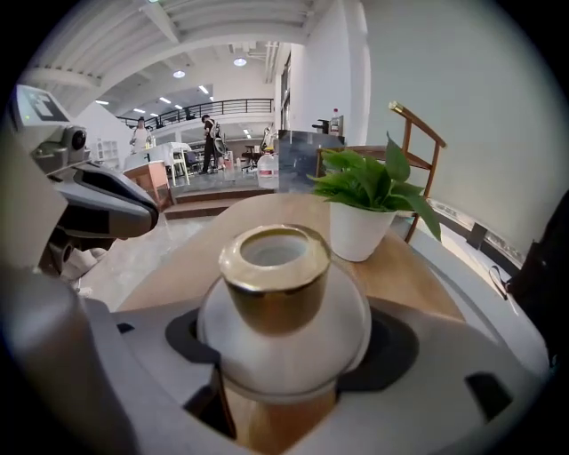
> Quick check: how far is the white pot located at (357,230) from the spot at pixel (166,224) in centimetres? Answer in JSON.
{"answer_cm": 197}
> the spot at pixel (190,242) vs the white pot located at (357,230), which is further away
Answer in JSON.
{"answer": "spot at pixel (190,242)"}
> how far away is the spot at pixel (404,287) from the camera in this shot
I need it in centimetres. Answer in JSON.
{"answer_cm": 16}
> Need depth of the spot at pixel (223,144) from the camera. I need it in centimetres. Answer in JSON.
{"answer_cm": 362}
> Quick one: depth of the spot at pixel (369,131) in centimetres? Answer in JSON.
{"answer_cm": 84}
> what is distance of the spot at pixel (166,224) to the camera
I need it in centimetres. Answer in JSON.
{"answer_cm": 135}
